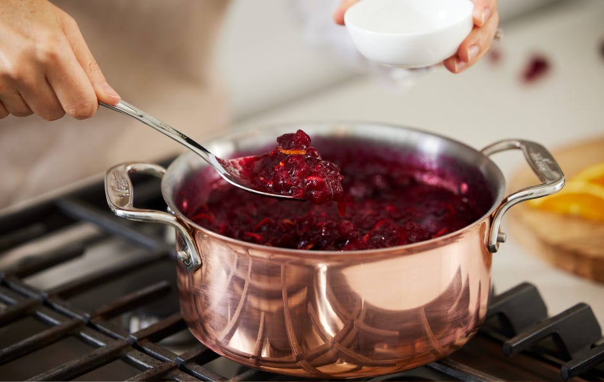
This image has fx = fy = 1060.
What does the cranberry sauce in pot measure lengthwise? Round it. Spell it out.
Twenty-two centimetres.
Length of the stainless steel pot rim at x=334, y=254? Round it. Spell it out.
Nineteen centimetres.
Distance, the riveted pot handle at x=530, y=192 to the cranberry sauce in pot at x=368, y=199? Round it. Spell it out.
Seventeen centimetres.
Work out whether the cranberry sauce in pot or the copper saucepan is the more distant one.
The cranberry sauce in pot.
Report the depth value at the riveted pot handle at x=530, y=192. Round it. Spell it out.
Sixty-five centimetres.
How far from the camera would you say the spoon handle at x=163, y=129 is? Round it. Spell it out.
Sixty-seven centimetres.
